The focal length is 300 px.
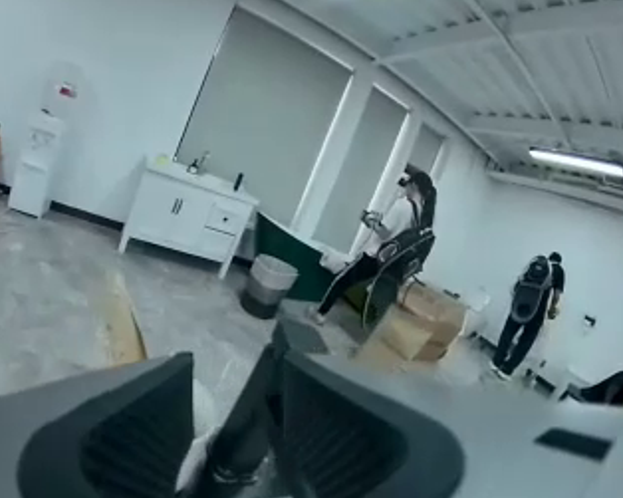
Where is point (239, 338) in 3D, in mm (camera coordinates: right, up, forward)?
(-450, -590, 1894)

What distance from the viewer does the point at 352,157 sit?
11.468ft

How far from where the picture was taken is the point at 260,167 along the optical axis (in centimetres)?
304.4

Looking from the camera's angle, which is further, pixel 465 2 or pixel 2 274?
pixel 465 2

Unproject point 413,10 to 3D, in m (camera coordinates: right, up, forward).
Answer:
(1.021, 2.037, 2.193)

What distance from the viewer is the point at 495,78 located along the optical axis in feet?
8.946

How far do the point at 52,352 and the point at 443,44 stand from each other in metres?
3.493

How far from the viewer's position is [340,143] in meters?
3.331

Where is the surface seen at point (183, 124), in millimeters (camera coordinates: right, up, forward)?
(-1156, 1158, 2428)

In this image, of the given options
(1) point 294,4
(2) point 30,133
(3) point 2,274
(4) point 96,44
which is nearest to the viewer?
(3) point 2,274

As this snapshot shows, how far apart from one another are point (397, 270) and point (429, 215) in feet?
1.559

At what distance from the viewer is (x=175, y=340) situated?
5.086 ft

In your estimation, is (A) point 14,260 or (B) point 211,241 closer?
(A) point 14,260

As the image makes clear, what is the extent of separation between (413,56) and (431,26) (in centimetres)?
34.7

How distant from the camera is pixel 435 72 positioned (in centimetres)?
310.4

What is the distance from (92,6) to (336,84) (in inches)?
103.36

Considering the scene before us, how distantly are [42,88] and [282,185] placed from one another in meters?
2.587

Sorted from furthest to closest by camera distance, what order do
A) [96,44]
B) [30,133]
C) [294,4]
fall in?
[294,4] > [96,44] > [30,133]

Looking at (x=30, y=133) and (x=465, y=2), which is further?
(x=465, y=2)

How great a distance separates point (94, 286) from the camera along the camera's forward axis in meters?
1.526

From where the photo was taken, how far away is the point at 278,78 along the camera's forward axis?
9.098ft

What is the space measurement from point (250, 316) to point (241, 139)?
173.6 cm

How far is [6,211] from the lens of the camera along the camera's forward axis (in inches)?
61.74
